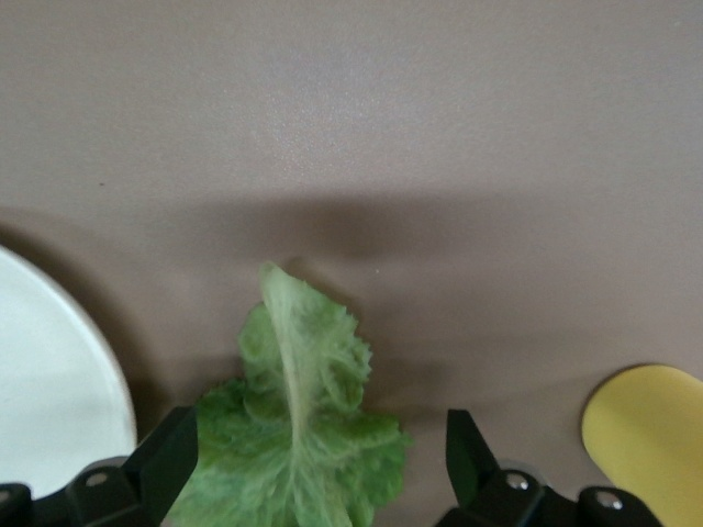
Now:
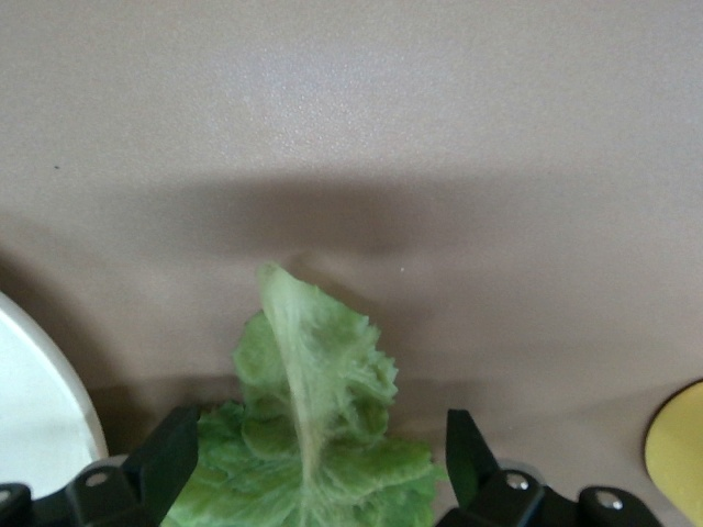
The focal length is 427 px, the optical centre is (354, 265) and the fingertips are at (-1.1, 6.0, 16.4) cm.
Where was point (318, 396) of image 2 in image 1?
[306, 370]
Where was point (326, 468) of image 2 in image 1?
[312, 432]
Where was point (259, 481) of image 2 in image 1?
[257, 445]
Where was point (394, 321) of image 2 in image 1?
[371, 312]
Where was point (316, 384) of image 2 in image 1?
[304, 360]
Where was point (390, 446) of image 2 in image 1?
[366, 418]
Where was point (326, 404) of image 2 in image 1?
[312, 378]
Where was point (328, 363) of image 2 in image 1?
[314, 344]
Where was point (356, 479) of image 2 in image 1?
[336, 441]
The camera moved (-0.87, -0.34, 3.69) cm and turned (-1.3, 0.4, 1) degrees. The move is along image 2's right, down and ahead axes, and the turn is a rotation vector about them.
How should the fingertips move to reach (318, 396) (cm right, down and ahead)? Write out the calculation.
Same point in image 1: (306, 370)
Lens distortion: small
With the camera's turn undone = (306, 370) rotated by (1.3, -0.4, -1) degrees = (305, 361)
Disparity in y = 361 - 396 = -35 px
Pixels from centre = 361 - 265 = 96 px
Depth = (focal length · move down - pixels from centre · move ahead) / disparity = (427 · (-0.34) - 96 · 3.69) / (-35) = (-145.18 - 354.24) / (-35) = -499.42 / (-35) = 14.3 cm
Right of the camera = (x - centre x) · depth / focal length = (318 - 354) · 14.3 / 427 = -1.2 cm
Down from the camera = (y - centre y) · depth / focal length = (396 - 265) · 14.3 / 427 = 4.4 cm
Offset = (right, down, depth) - fingertips = (-1.2, 4.4, 14.3) - (-1.1, 6.0, 16.4) = (-0.1, -1.6, -2.1) cm
Would the fingertips close on that exact spot? maybe
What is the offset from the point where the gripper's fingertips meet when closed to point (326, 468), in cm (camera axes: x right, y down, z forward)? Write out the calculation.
Same point in image 1: (312, 432)
Lens distortion: small
With the camera's turn undone = (312, 432) rotated by (1.3, -0.4, -1) degrees = (312, 422)
Disparity in y = 422 - 468 = -46 px
Pixels from centre = 422 - 265 = 157 px
Depth = (focal length · move down - pixels from centre · move ahead) / disparity = (427 · (-0.34) - 157 · 3.69) / (-46) = (-145.18 - 579.33) / (-46) = -724.51 / (-46) = 15.8 cm
Right of the camera = (x - centre x) · depth / focal length = (326 - 354) · 15.8 / 427 = -1.0 cm
Down from the camera = (y - centre y) · depth / focal length = (468 - 265) · 15.8 / 427 = 7.5 cm
Offset = (right, down, depth) - fingertips = (-1.0, 7.5, 15.8) - (-1.1, 6.0, 16.4) = (0.1, 1.5, -0.6) cm
Would the fingertips close on that exact spot? maybe
